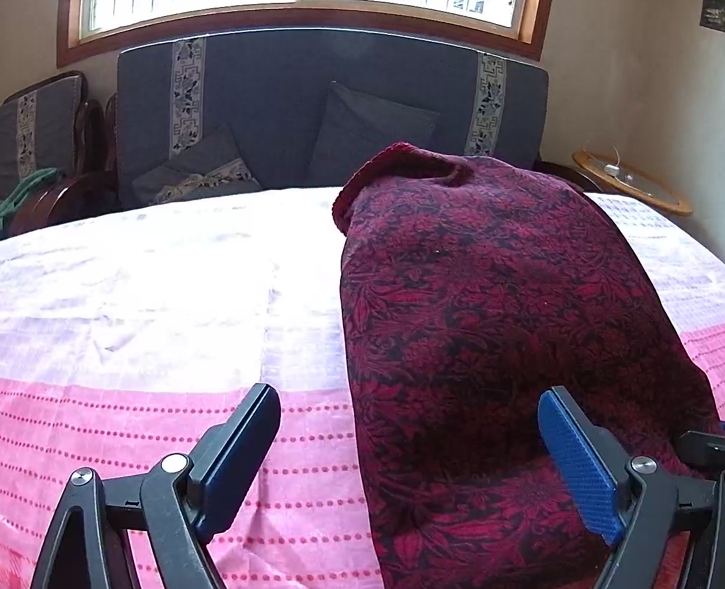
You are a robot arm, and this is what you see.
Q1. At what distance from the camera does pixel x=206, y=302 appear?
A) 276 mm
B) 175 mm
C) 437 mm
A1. A

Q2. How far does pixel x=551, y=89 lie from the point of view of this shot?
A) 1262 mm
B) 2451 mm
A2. A

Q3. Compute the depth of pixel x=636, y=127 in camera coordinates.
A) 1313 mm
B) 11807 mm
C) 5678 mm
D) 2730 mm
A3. A

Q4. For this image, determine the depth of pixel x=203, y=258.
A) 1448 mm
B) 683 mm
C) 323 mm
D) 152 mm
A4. C

